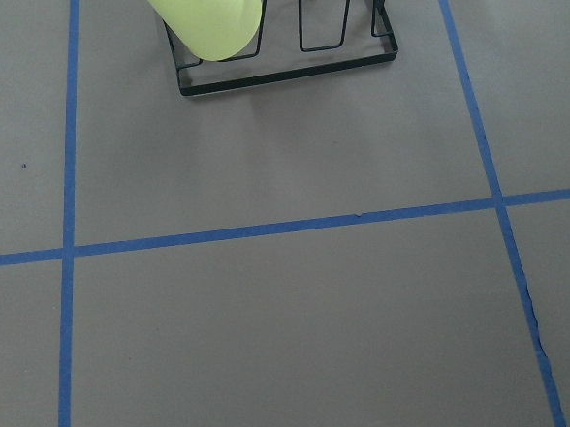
Operator: What is the direct line distance between the spot at pixel (239, 57) and the spot at pixel (416, 27), in mm? Roughly is fine. Say it as you would aloud.
Robot: one hundred ninety-two millimetres
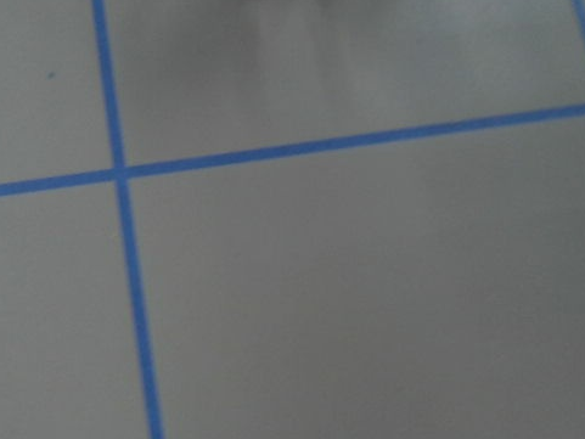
Operator: What is the direct line distance between the spot at pixel (337, 381) and the spot at pixel (465, 269), in mm? Roughly is fine. Say it as you would aloud.
Robot: one hundred twenty-seven millimetres
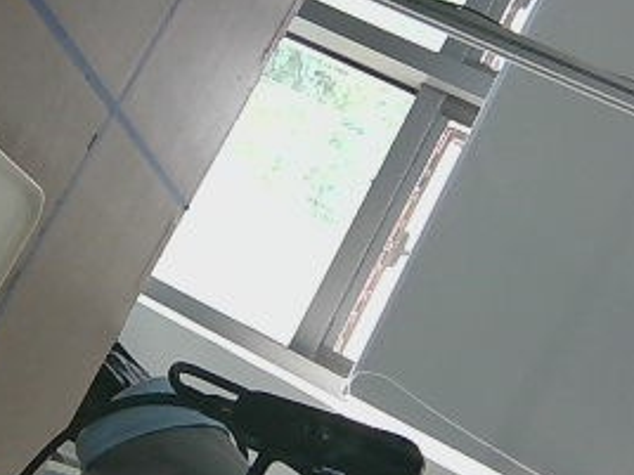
Operator: What is the direct line distance between the spot at pixel (429, 12) and the spot at pixel (214, 10), in mm? Roughly is fine. Say it as you would aloud.
Robot: three hundred ninety-nine millimetres
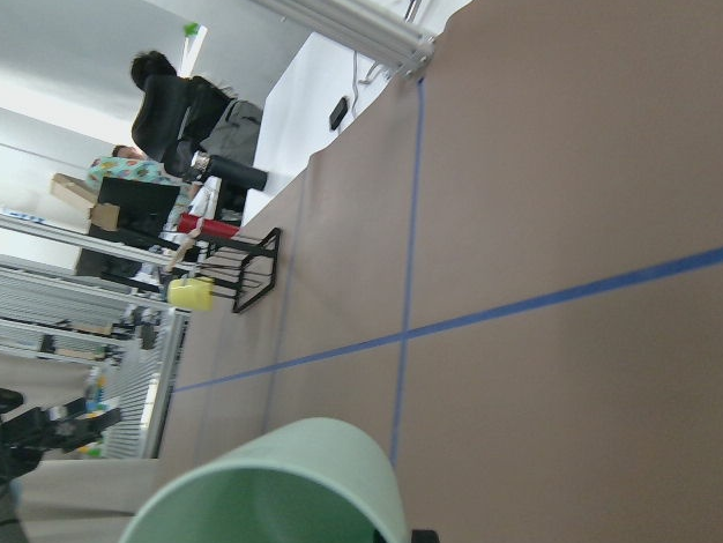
Operator: What is the direct line distance between the spot at pixel (459, 228) and the spot at pixel (410, 231), in mm? Roughly is fine. Say it as you would aloud.
Robot: ninety millimetres
